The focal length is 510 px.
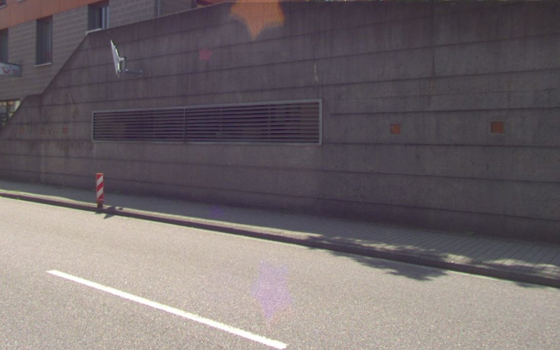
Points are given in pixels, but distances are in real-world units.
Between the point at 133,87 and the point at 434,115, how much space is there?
7.32 m

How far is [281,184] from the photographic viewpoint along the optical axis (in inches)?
394

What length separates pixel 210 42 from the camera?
10818 millimetres

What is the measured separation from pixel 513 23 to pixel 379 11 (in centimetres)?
204

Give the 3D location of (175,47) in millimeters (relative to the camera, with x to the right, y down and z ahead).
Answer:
(-2408, -2867, 11418)

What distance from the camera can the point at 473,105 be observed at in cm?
808

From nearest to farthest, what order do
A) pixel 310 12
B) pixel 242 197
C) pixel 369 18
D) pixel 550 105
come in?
pixel 550 105, pixel 369 18, pixel 310 12, pixel 242 197

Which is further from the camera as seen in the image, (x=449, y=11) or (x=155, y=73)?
(x=155, y=73)

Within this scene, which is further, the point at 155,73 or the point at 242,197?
the point at 155,73

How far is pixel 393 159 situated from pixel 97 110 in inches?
321

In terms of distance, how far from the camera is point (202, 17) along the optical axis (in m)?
11.0

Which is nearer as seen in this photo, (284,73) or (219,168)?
(284,73)

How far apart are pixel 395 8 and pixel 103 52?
792cm

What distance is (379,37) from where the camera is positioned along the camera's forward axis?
8.77 meters

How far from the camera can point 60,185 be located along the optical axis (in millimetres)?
14276

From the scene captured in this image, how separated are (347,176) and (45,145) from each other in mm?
9898

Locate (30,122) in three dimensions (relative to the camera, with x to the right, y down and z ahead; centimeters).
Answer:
(-786, -158, 1514)

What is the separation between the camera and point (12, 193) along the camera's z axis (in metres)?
12.8

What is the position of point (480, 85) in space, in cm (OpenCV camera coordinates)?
(293, -131, 798)

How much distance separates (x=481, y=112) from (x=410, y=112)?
1.04 m

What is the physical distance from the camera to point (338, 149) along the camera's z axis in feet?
30.6

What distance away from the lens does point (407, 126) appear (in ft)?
28.3

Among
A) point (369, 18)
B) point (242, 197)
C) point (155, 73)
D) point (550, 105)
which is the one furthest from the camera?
point (155, 73)
